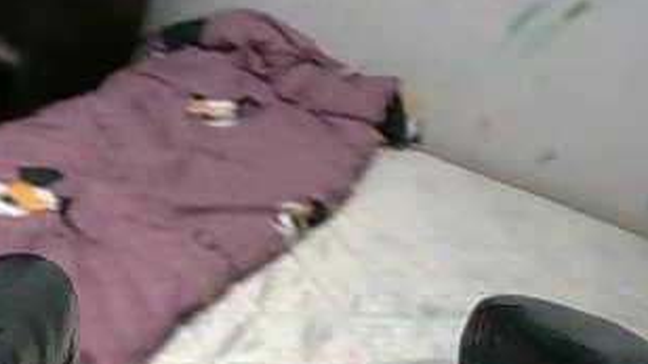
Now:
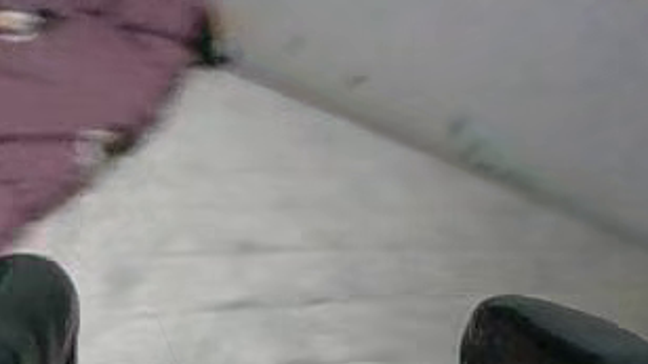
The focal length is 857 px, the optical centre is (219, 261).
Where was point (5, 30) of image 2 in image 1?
[212, 117]
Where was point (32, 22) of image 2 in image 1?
[236, 109]
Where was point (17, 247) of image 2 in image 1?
[222, 303]
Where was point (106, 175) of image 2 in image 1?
[302, 243]
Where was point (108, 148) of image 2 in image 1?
[305, 219]
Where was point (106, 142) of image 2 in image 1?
[302, 214]
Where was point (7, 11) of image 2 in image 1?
[214, 100]
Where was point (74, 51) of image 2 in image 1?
[272, 134]
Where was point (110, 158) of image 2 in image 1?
[306, 229]
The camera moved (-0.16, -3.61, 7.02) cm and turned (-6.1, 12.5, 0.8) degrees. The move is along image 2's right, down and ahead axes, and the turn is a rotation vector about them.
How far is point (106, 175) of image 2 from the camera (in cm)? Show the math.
Same point in image 1: (302, 243)
Lens distortion: small
Without the rotation = (302, 243) rotated by (6.1, -12.5, -0.8) degrees = (113, 151)
Disparity in y = 151 - 175 = -24 px
Pixels from centre = 151 - 261 = -110 px
Depth = (focal length × move down - pixels from centre × move ahead) / disparity = (857 × (-3.61) - (-110) × 7.02) / (-24) = (-3093.77 - (-772.2)) / (-24) = -2321.57 / (-24) = 96.7 cm
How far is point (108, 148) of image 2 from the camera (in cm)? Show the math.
Same point in image 1: (305, 219)
Lens distortion: small
Without the rotation = (305, 219) rotated by (6.1, -12.5, -0.8) degrees = (116, 126)
Disparity in y = 126 - 148 = -22 px
Pixels from centre = 126 - 261 = -135 px
Depth = (focal length × move down - pixels from centre × move ahead) / disparity = (857 × (-3.61) - (-135) × 7.02) / (-22) = (-3093.77 - (-947.7)) / (-22) = -2146.07 / (-22) = 97.5 cm
